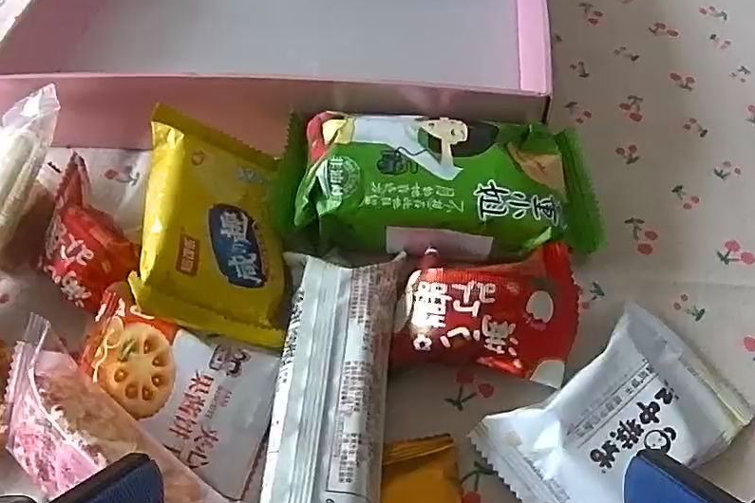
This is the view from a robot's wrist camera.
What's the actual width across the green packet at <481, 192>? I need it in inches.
Looks like 1.9 inches.
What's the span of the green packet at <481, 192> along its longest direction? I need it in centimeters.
Roughly 11.8 centimeters at its longest.
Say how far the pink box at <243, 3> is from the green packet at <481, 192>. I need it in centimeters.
Around 21.5 centimeters.
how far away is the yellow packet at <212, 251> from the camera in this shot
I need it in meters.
I'd say 0.234 meters.
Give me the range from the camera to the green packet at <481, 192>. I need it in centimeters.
24.1 centimeters, roughly.
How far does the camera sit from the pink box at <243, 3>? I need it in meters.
Around 0.371 meters.
